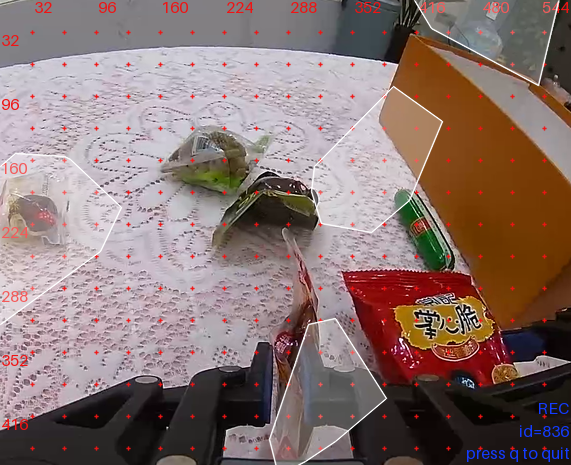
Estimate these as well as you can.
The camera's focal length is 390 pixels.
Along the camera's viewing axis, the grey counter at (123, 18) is 136.9 centimeters out.
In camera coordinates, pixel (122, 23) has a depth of 138.3 centimeters.
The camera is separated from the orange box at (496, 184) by 26.9 centimeters.
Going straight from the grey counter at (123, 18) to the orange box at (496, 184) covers 164.5 centimeters.
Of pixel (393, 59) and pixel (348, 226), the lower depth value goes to pixel (348, 226).
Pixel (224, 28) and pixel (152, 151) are 152.6 centimeters apart.
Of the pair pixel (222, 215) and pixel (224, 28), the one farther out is pixel (224, 28).
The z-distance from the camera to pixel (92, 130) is 33.7 centimeters.
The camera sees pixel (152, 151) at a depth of 32.6 centimeters.
